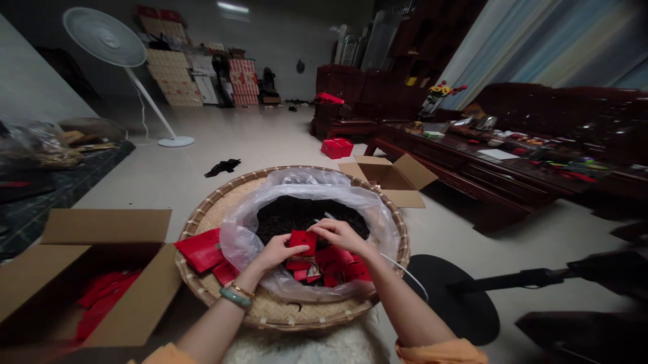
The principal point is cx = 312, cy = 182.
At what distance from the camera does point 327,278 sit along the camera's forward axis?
0.384 meters

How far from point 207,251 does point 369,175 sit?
143.0 cm

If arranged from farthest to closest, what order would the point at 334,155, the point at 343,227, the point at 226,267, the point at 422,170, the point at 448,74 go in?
the point at 448,74 → the point at 334,155 → the point at 422,170 → the point at 226,267 → the point at 343,227

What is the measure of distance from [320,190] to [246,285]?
0.315m

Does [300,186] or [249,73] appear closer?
[300,186]

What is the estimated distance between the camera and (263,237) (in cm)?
43.7

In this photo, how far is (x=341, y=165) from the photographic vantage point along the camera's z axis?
1.196 m

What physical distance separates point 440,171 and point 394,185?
43.6 centimetres

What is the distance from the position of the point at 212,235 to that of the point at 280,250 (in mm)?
282

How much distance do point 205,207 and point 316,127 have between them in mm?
2075

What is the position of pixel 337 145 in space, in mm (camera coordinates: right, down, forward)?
(287, -555, 1803)

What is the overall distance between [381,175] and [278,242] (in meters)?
1.272

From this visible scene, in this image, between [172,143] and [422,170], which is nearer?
[422,170]

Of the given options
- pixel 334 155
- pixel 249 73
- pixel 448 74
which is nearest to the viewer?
pixel 334 155

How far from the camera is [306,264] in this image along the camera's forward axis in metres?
0.371

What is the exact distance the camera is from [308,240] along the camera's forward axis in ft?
1.186

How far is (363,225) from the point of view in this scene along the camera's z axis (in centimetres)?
53.7

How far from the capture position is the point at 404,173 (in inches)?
43.90

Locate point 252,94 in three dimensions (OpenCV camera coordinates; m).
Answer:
(-1.646, -3.164, 4.299)

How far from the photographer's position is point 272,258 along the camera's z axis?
0.326 metres

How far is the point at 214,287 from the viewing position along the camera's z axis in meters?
0.378

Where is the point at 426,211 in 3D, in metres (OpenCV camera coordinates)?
(0.920, 0.319, 1.281)

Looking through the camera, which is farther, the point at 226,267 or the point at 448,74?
the point at 448,74
